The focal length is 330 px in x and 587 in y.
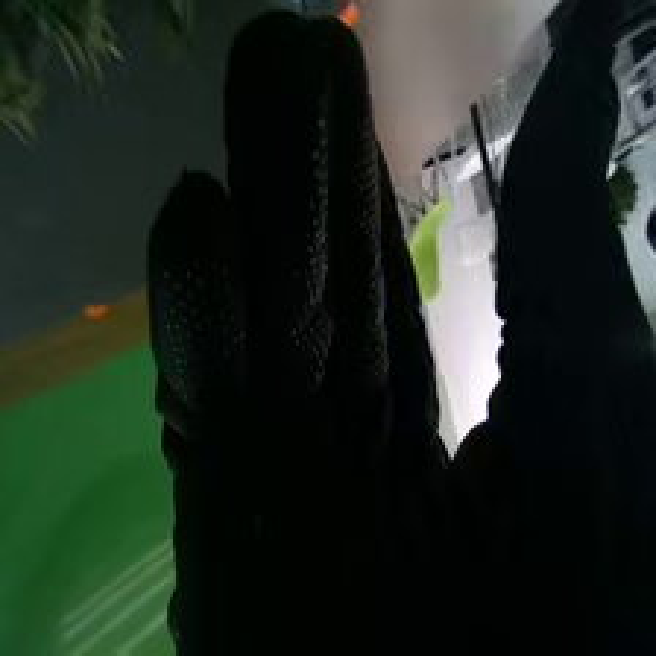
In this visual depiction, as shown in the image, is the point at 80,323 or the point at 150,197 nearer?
the point at 150,197

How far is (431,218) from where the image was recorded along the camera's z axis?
2736mm

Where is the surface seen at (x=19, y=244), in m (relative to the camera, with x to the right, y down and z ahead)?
(-0.188, -0.028, 0.198)

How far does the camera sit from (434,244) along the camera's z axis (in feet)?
9.438

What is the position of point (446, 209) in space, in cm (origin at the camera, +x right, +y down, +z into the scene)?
(93.9, -53.4, 269.0)

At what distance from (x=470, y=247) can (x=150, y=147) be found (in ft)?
7.599

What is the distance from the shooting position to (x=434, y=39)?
260mm

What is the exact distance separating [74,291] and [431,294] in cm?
292.1

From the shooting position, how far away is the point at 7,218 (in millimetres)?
180

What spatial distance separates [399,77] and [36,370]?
37.8cm

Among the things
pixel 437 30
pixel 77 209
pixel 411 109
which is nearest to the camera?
pixel 77 209

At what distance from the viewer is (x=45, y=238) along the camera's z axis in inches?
8.03

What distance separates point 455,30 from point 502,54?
10.1cm

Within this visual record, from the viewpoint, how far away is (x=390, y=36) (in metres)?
0.232

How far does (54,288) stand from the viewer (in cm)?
24.4

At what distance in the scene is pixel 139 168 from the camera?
20.2 centimetres

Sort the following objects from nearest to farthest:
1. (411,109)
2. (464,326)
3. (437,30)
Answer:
(437,30) < (411,109) < (464,326)

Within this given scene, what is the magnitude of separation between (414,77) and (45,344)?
0.352 meters

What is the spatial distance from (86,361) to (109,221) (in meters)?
0.188

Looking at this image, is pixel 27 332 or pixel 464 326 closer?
pixel 27 332

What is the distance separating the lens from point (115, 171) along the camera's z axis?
0.195m

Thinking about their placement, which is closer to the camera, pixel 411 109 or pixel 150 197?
pixel 150 197

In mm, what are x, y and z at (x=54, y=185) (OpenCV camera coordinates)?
(-151, -43, 179)
